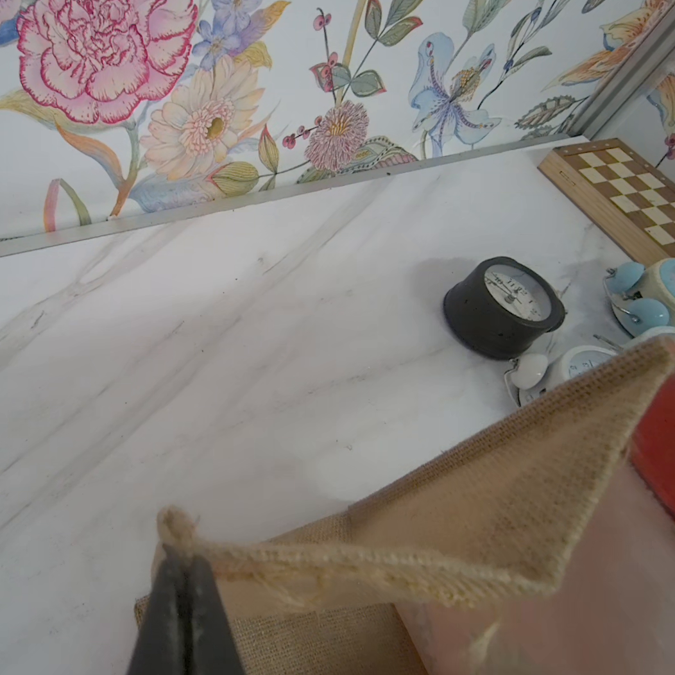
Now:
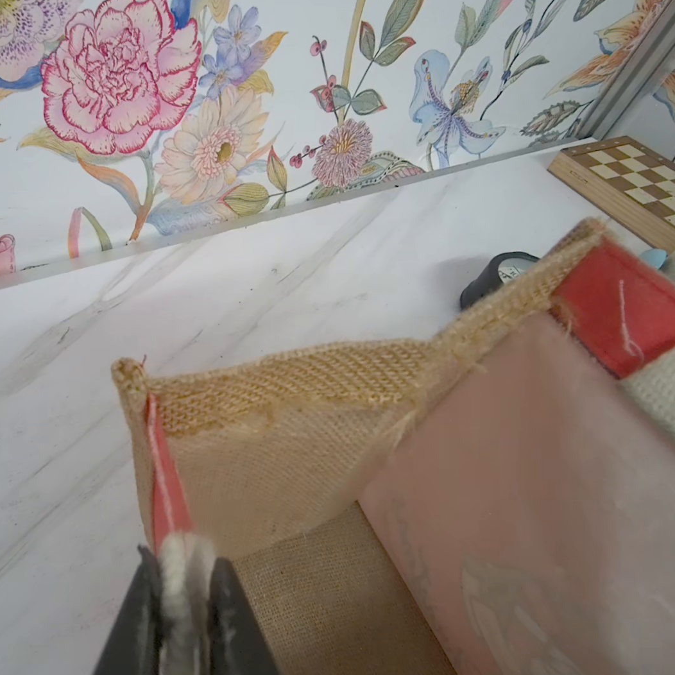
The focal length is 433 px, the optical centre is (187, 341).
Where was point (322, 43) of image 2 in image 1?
[326, 17]
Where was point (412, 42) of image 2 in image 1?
[419, 22]
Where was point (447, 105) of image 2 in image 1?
[447, 92]
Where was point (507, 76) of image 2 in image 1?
[509, 66]
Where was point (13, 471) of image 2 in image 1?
out of view
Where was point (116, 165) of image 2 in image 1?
[98, 136]
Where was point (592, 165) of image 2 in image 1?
[582, 168]
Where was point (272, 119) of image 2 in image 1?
[267, 96]
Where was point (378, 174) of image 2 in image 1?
[371, 159]
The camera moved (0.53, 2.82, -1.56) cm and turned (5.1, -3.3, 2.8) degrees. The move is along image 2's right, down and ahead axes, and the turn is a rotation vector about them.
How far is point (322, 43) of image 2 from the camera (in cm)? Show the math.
In image 1: (326, 17)
Lens distortion: small, but non-square pixels can throw off triangulation
Depth ≈ 44.5 cm
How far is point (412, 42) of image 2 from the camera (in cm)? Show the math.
In image 1: (419, 22)
Lens distortion: small, but non-square pixels can throw off triangulation
Depth ≈ 48.5 cm
